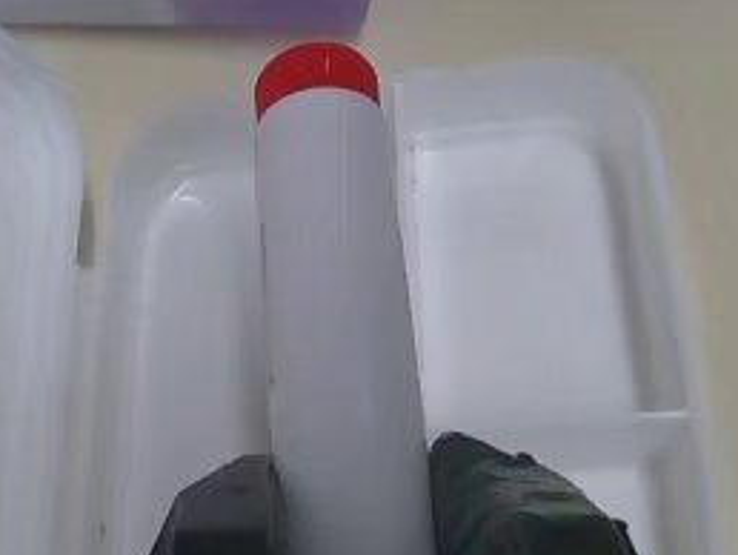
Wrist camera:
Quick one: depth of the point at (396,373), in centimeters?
Approximately 9.9 cm

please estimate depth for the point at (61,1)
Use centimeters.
Approximately 21.2 cm

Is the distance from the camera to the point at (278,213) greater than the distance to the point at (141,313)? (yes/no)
No

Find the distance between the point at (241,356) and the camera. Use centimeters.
Approximately 17.5 cm

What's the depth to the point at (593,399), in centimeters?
Approximately 16.6 cm

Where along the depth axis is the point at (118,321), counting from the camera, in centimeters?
Approximately 17.9 cm

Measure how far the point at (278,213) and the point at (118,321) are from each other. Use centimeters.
Approximately 7.6 cm

